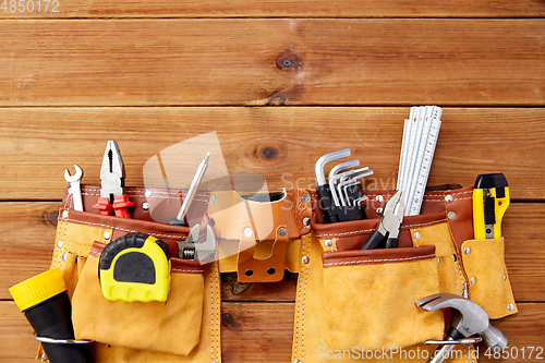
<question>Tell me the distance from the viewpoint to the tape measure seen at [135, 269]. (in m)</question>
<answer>0.473 m</answer>
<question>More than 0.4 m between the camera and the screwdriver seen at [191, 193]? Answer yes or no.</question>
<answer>yes</answer>
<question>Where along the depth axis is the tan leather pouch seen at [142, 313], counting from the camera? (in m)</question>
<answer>0.507 m</answer>
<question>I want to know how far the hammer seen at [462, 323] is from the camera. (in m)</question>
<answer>0.516 m</answer>
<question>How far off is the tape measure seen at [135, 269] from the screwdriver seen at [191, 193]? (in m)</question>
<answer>0.111 m</answer>
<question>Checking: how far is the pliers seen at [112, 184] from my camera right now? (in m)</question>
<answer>0.522 m</answer>
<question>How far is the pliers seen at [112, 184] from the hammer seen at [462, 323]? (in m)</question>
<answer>0.466 m</answer>
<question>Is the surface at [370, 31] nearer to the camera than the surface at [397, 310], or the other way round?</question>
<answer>the surface at [397, 310]</answer>
